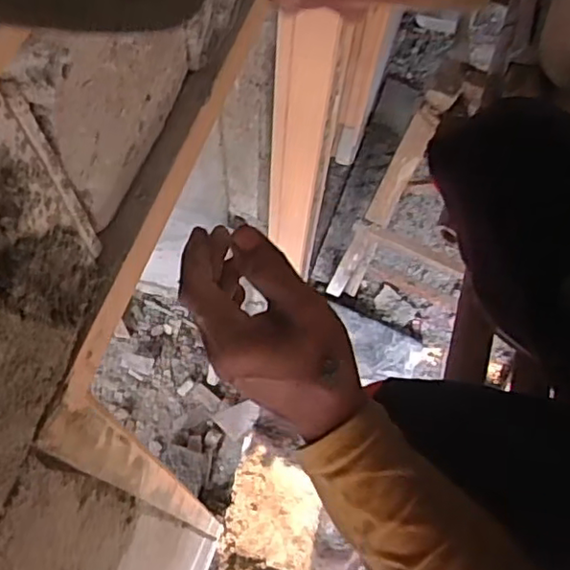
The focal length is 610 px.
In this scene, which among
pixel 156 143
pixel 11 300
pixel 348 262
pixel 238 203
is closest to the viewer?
pixel 11 300

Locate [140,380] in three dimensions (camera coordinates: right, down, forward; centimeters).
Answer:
(-59.9, 39.7, 253.7)

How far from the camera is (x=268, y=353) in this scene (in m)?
0.315

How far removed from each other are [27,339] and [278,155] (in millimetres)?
1359

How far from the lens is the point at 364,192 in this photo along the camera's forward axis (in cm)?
292.1

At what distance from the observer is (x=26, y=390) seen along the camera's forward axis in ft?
1.123

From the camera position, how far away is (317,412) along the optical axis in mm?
327

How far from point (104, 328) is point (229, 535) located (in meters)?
2.108

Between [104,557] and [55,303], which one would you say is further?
[104,557]

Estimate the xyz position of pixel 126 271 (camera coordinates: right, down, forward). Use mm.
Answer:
(-113, -10, 439)

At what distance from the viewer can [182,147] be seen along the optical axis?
1.562 ft

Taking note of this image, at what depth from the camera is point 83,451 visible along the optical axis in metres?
0.471

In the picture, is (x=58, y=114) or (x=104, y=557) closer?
(x=58, y=114)

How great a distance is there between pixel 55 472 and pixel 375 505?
22.6cm

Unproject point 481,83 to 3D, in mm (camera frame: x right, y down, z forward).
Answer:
(361, -370, 1123)

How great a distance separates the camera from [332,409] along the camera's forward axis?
32.6cm

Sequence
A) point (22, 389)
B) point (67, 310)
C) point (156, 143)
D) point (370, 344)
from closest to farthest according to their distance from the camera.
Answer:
point (22, 389)
point (67, 310)
point (156, 143)
point (370, 344)

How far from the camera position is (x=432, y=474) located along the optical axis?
1.140 ft

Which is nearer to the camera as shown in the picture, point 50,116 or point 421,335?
point 50,116

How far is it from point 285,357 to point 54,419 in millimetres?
178

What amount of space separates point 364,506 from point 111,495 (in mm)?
337

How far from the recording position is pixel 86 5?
0.732 ft

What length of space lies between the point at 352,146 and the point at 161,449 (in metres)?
1.614
